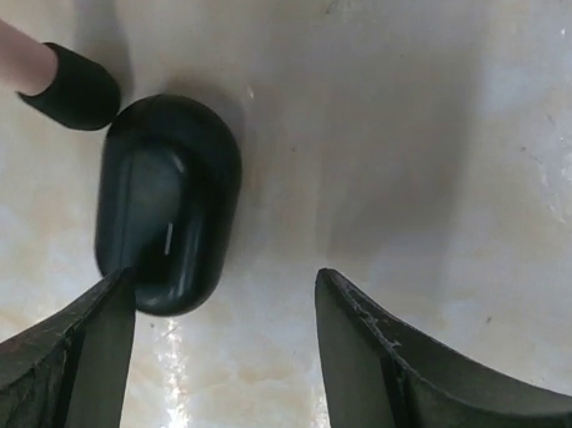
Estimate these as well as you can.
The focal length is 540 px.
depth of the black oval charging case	5 inches
